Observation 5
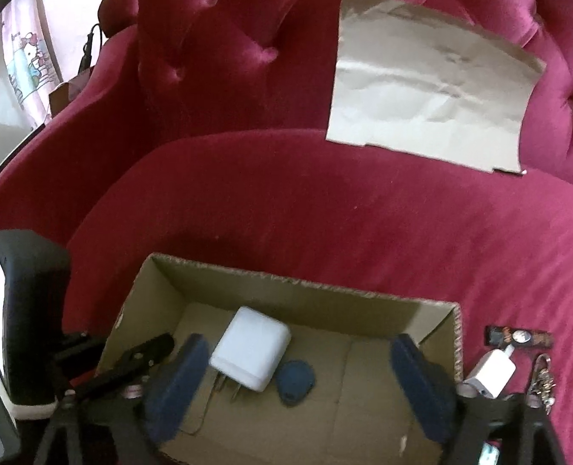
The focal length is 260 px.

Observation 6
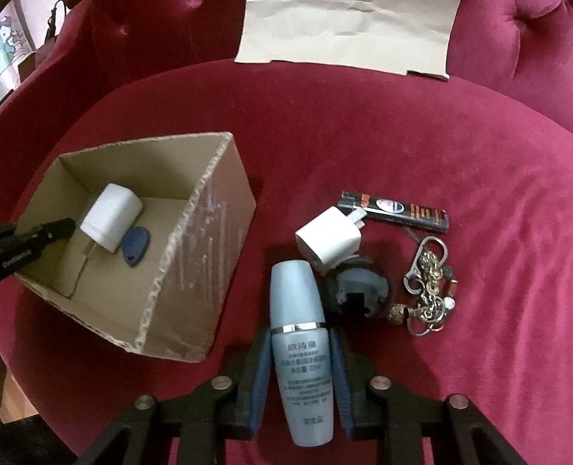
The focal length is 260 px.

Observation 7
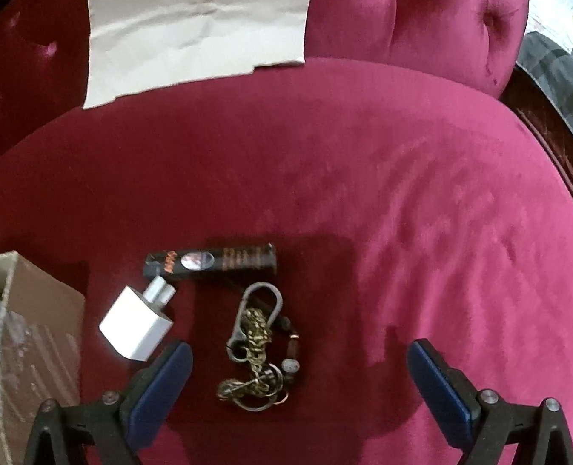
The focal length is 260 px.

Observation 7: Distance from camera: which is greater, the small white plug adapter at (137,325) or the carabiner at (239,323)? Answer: The carabiner is farther.
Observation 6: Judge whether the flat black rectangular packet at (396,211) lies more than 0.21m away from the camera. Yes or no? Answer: no
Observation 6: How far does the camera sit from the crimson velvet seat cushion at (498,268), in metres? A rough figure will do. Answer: It's roughly 0.14m from the lens.
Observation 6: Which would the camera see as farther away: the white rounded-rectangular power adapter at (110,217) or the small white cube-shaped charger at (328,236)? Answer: The white rounded-rectangular power adapter, it's more distant.
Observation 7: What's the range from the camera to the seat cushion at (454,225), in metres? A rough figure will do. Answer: Maybe 0.16m.
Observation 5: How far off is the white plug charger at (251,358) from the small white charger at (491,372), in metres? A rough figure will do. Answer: Looks like 0.17m.
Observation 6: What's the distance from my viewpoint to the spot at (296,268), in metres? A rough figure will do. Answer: Approximately 0.12m.
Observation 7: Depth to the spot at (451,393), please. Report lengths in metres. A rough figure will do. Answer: Approximately 0.06m.
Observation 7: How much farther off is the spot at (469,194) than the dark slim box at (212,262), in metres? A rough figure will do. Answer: Just about 0.04m.
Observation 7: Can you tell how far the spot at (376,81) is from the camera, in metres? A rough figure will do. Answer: That's 0.26m.
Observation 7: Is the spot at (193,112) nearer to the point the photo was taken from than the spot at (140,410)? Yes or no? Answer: no
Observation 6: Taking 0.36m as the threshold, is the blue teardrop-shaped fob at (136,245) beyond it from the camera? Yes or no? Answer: no
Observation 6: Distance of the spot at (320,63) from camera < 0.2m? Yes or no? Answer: no
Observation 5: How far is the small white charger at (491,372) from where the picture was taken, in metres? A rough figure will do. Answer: Around 0.12m.
